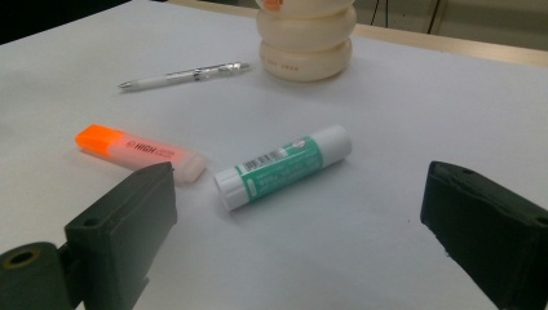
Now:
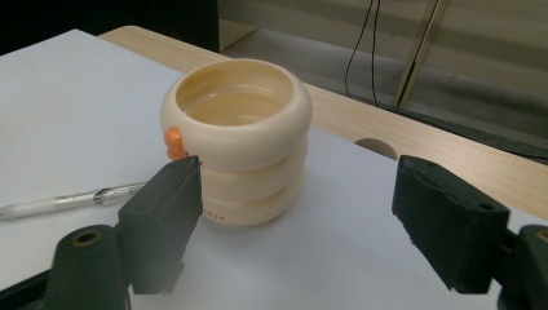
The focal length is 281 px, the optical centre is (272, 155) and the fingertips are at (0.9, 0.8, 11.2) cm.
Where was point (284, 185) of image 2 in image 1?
[342, 40]
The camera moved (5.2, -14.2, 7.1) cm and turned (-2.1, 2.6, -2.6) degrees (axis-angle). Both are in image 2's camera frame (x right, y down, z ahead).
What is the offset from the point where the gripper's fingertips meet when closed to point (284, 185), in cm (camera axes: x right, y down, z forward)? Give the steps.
In image 1: (342, 40)
Lens distortion: small
Corrected for the turn = (342, 40) rotated by (2.1, -2.6, 2.6) degrees = (335, 32)
Disparity in y = 32 − 185 = -153 px
Pixels from centre = 32 − 155 = -123 px
Depth = (focal length × move down − pixels from centre × move ahead) ÷ disparity = (281 × (-14.2) − (-123) × 7.1) ÷ (-153) = (-3990.2 − (-873.3)) ÷ (-153) = -3116.9 ÷ (-153) = 20.4 cm
Right of the camera = (x − centre x) × depth ÷ focal length = (284 − 272) × 20.4 ÷ 281 = 0.9 cm
Down from the camera = (y − centre y) × depth ÷ focal length = (185 − 155) × 20.4 ÷ 281 = 2.2 cm
From the fingertips = (right, down, depth) − fingertips = (0.9, 2.2, 20.4) − (0.9, 0.8, 11.2) = (0.0, 1.4, 9.2) cm
Between the fingers? no
